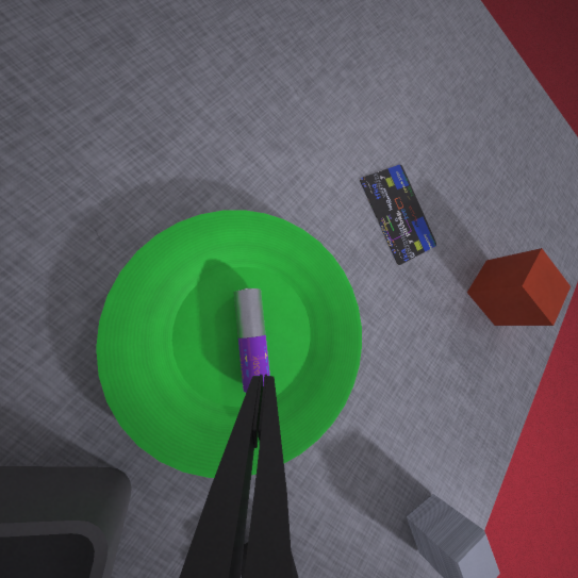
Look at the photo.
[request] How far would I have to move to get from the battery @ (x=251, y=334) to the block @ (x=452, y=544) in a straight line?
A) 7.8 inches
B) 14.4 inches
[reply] A)
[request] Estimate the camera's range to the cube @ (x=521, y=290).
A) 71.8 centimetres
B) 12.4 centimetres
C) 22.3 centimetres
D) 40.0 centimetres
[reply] C)
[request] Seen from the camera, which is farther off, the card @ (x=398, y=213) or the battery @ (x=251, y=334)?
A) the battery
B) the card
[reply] B)
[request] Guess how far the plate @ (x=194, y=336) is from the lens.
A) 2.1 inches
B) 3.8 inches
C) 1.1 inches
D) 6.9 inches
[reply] D)
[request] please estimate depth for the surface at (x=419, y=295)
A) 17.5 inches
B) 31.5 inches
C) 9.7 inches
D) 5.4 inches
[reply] C)
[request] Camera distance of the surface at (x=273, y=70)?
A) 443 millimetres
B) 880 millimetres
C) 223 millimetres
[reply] C)
